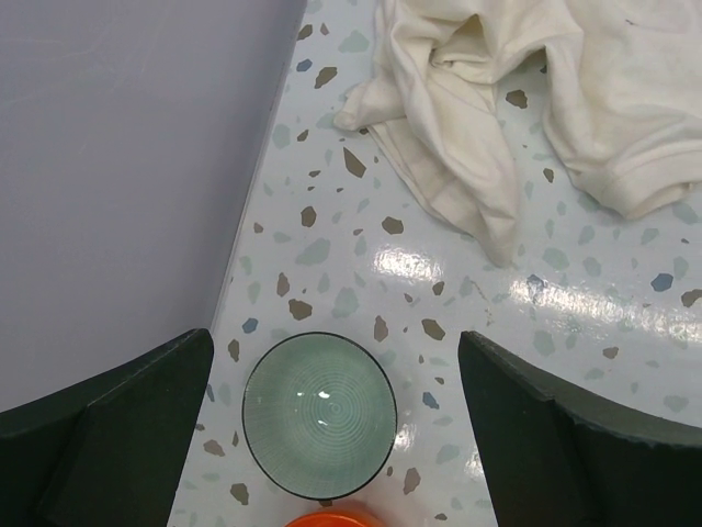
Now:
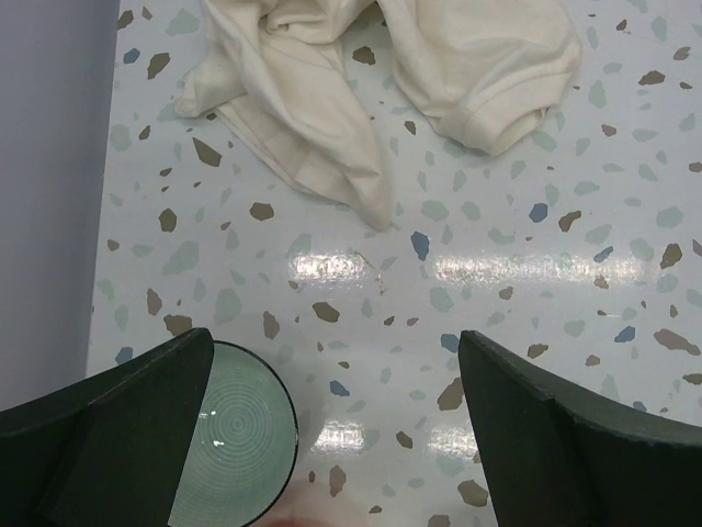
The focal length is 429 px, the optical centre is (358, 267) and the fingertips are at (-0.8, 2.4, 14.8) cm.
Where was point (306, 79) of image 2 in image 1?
[462, 116]
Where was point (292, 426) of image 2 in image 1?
[391, 422]
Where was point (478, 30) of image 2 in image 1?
[641, 95]
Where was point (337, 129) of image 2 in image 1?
[485, 170]
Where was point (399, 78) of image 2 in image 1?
[548, 127]
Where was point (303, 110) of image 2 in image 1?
[455, 145]
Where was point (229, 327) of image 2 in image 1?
[344, 322]
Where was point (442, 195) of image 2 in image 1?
[566, 246]
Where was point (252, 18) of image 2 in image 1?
[425, 54]
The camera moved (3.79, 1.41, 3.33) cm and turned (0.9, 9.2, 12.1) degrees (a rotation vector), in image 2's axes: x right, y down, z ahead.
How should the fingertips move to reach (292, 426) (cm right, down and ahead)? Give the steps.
Same point in image 1: (391, 422)
Lens distortion: small
Without the rotation = (391, 422) rotated by (-0.9, -9.2, -12.1) degrees = (355, 426)
Parallax in x = 355 − 292 = 63 px
Pixels from centre = 355 − 358 = -3 px
Depth = (focal length × move right − pixels from centre × move ahead) / parallax = (429 × 3.79 − (-3) × 3.33) / 63 = (1625.91 − (-9.99)) / 63 = 1635.9 / 63 = 26.0 cm
Right of the camera = (x − centre x) × depth / focal length = (292 − 358) × 26.0 / 429 = -4.0 cm
Down from the camera = (y − centre y) × depth / focal length = (426 − 267) × 26.0 / 429 = 9.6 cm
Offset = (right, down, depth) − fingertips = (-4.0, 9.6, 26.0) − (-0.8, 2.4, 14.8) = (-3.2, 7.2, 11.2) cm
Between the fingers? no
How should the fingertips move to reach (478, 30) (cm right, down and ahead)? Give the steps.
Same point in image 1: (641, 95)
Lens distortion: small
Without the rotation = (641, 95) rotated by (-0.9, -9.2, -12.1) degrees = (513, 72)
Parallax in y = 72 − 30 = 42 px
Pixels from centre = 72 − 267 = -195 px
Depth = (focal length × move down − pixels from centre × move ahead) / parallax = (429 × 1.41 − (-195) × 3.33) / 42 = (604.89 − (-649.35)) / 42 = 1254.24 / 42 = 29.9 cm
Right of the camera ≈ 8.5 cm
Down from the camera ≈ -16.7 cm
Offset = (right, down, depth) − fingertips = (8.5, -16.7, 29.9) − (-0.8, 2.4, 14.8) = (9.3, -19.1, 15.1) cm
Between the fingers? no
